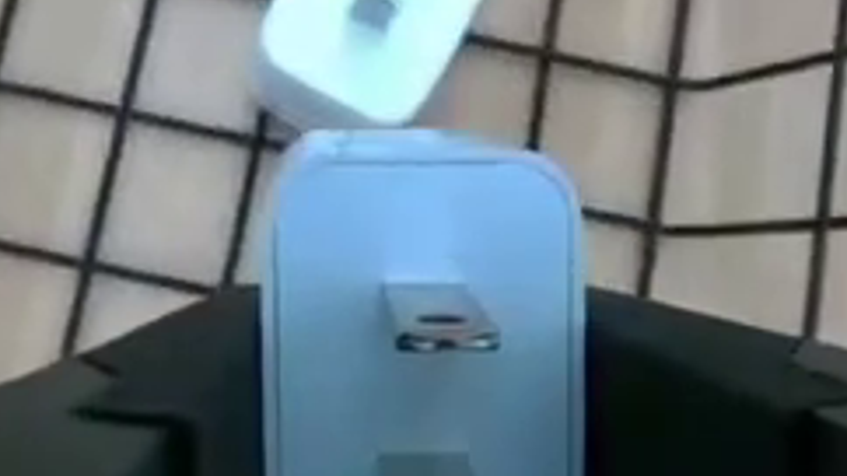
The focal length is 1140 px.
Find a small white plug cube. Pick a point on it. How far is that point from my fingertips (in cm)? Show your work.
Where the fingertips would meet: pixel (388, 325), depth ≈ 11.0 cm
Small white plug cube: pixel (421, 365), depth ≈ 8.7 cm
Forward = object depth - fingertip depth = 8.7 - 11.0 = -2.3 cm
Right of the fingertips ≈ 0.0 cm
Down from the fingertips ≈ -0.1 cm
Distance = √(forward² + right² + down²) = √((-2.3)² + 0.0² + (-0.1)²) = 2.3 cm
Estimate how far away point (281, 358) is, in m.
0.086
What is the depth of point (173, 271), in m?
0.207
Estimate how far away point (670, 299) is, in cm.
21.1
